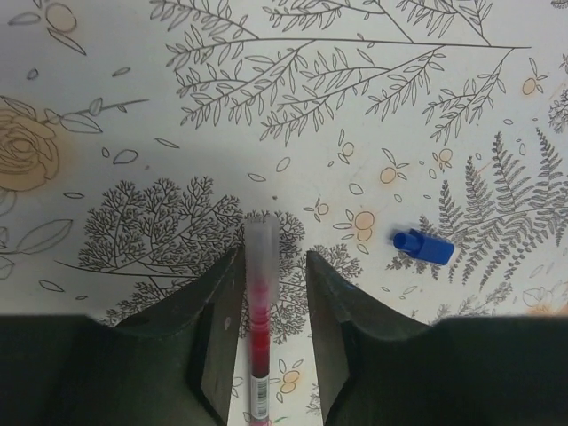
From the lens, pixel 390,116 is about 15.3 centimeters away.
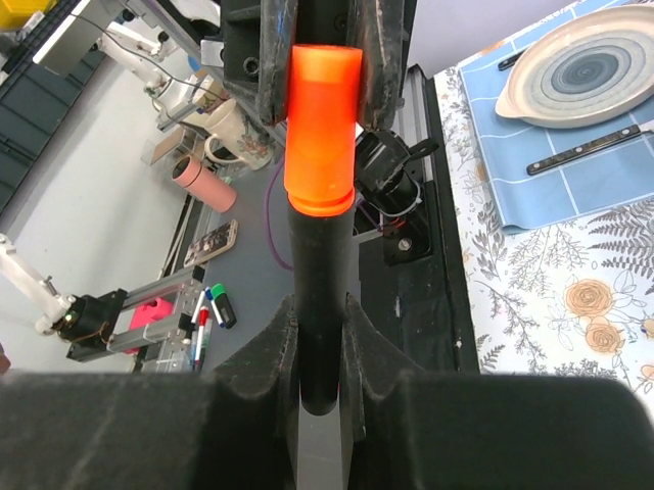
From the lens, pixel 89,182 is about 223.7 centimeters away.
